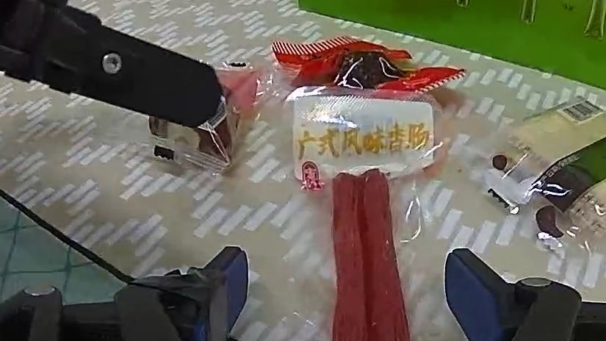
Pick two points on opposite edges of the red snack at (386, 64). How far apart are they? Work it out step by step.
Actual size ≈ 8.9 cm
Edge pixels: (275, 59), (457, 68)
Apparent size = √((457 - 275)² + (68 - 59)²) = 182 px
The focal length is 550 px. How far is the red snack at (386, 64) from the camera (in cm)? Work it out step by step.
Depth = focal length × actual size / apparent size = 550 × 8.9 / 182 = 26.9 cm
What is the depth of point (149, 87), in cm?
13.6
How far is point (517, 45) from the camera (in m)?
0.28
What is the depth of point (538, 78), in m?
0.28
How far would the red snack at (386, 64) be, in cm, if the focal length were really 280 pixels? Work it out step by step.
Depth = focal length × actual size / apparent size = 280 × 8.9 / 182 = 13.7 cm
